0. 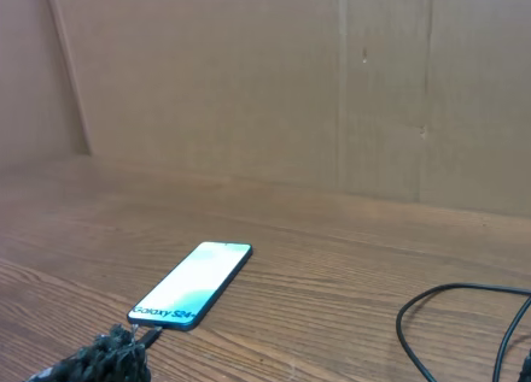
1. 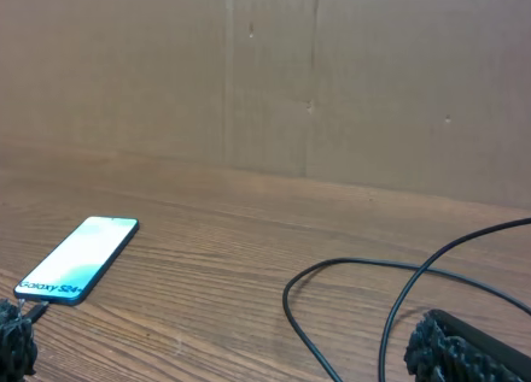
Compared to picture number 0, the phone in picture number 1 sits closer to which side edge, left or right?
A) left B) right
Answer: A
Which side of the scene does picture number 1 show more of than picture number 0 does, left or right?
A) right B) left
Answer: A
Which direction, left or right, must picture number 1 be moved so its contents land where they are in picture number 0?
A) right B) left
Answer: A
